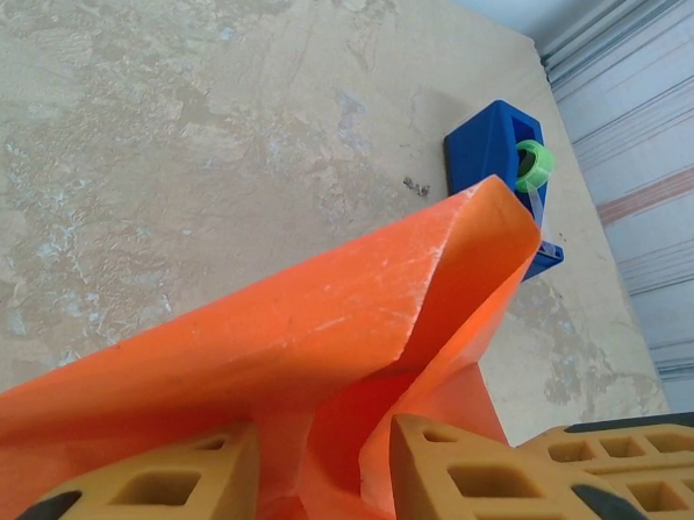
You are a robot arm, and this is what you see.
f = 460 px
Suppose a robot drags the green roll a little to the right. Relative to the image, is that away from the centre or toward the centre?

away from the centre

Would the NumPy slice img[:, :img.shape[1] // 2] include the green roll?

no

